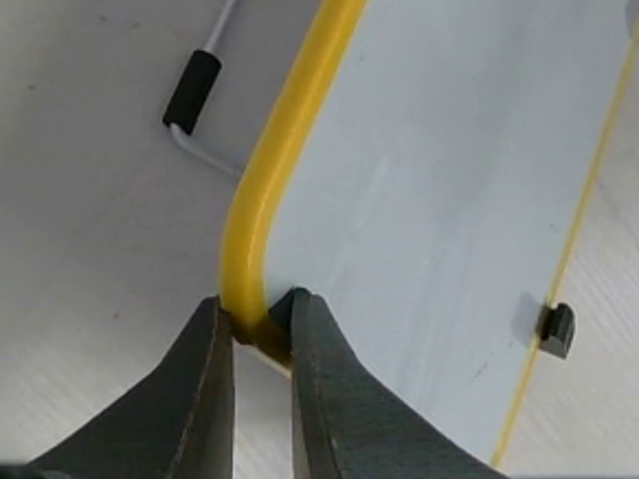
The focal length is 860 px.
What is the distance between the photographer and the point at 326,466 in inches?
3.11

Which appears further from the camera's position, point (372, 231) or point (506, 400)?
point (506, 400)

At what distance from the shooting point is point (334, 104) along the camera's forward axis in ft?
0.473

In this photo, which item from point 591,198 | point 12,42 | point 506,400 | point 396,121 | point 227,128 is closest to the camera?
point 396,121

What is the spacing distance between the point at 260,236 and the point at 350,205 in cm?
3.1

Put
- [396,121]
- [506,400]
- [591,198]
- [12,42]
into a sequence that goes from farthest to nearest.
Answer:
[591,198], [506,400], [12,42], [396,121]

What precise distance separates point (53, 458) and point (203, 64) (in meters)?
0.204

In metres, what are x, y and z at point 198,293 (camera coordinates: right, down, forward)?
(-0.039, 0.017, 0.277)

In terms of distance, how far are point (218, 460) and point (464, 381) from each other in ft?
0.625

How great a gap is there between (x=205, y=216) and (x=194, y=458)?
0.652ft

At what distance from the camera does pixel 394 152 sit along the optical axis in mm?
171

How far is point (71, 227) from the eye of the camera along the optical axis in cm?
25.4

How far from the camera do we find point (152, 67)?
26.8 centimetres

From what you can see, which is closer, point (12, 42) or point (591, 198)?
point (12, 42)

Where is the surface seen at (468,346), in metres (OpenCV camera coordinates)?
(0.044, 0.031, 0.257)

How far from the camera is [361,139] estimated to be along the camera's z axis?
0.156 meters

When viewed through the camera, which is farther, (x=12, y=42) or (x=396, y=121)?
(x=12, y=42)

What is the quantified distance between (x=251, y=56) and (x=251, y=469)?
137 millimetres

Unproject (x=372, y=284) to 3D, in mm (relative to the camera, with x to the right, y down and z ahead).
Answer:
(11, 9, 177)

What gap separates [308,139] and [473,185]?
9.4 cm

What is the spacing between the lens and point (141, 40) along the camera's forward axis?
26.6cm

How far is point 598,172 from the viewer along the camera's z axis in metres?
0.371

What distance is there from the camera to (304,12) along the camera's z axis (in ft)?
0.975
